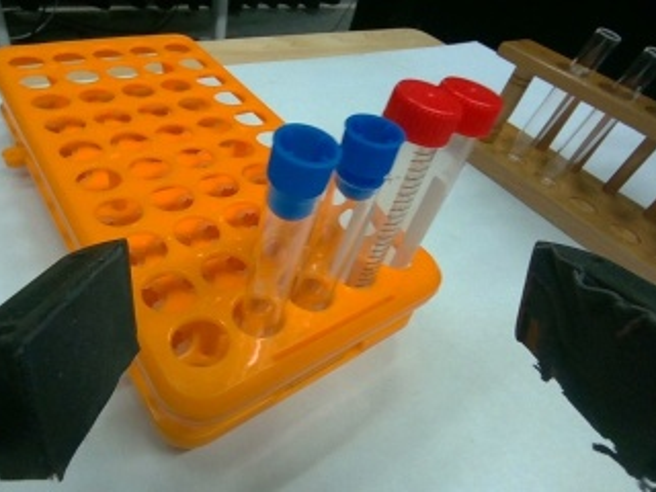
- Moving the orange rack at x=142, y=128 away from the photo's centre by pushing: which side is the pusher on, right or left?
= right
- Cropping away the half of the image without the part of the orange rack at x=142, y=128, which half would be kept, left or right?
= left
